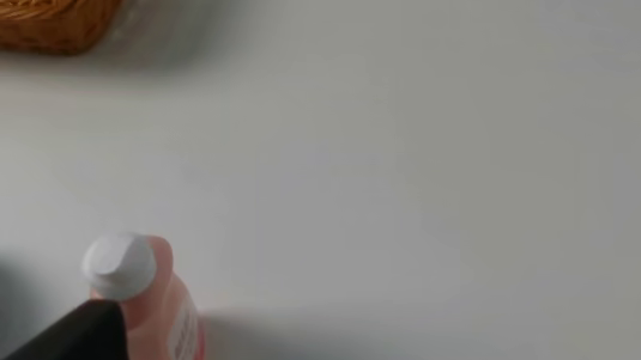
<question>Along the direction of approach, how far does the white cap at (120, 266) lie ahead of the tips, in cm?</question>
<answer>That'd be 15.5 centimeters.</answer>
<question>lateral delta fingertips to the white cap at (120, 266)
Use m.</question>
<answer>I'd say 0.104 meters to the left.</answer>
